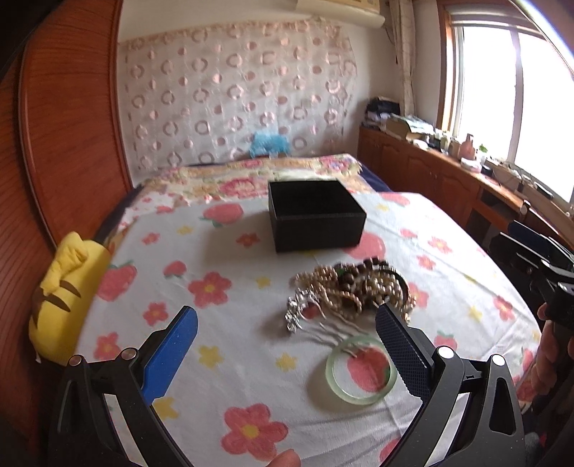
(1) The silver hair comb located at [305, 316] closer than 0.1 meters to the lens? Return JSON.
Solution: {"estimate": false}
(2) Determine whether the flowered bedsheet located at [222, 323] or the surface at [244, 401] is closer to the camera. Return JSON.
Solution: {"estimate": "surface at [244, 401]"}
(3) the depth at the surface at [360, 155] (metres)? Return JSON.
Solution: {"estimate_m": 2.19}
(4) what is distance of the surface at [357, 180] to the camera
Report lengths in metres. Return JSON.
Solution: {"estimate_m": 1.26}
(5) does the surface at [220, 177] sit further than 1.8 meters away from the lens
Return JSON.
Solution: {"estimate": false}
(6) What's the depth to the surface at [407, 93] (metres)? Return JSON.
Solution: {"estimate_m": 1.53}
(7) Depth to the surface at [182, 354], please. Report lengths in metres. Return JSON.
Solution: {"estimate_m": 0.08}
